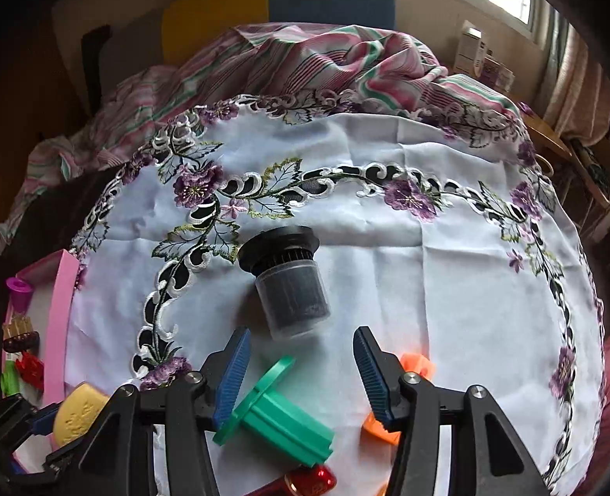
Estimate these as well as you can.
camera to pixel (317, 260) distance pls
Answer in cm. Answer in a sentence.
The depth of pixel (317, 260) is 19.3 centimetres.
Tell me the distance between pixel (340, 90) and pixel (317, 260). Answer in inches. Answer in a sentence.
Between pixel (340, 90) and pixel (317, 260), the distance is 10.9 inches.
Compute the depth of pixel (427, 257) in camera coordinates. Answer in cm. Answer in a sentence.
The distance between the lens and pixel (427, 257) is 18.9 centimetres.
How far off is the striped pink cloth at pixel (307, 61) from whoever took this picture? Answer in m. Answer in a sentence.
The striped pink cloth at pixel (307, 61) sits 0.289 metres from the camera.
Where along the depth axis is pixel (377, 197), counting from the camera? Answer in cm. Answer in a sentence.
The camera is separated from pixel (377, 197) by 22.6 centimetres.
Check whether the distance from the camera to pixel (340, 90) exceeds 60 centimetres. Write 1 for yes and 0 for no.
0
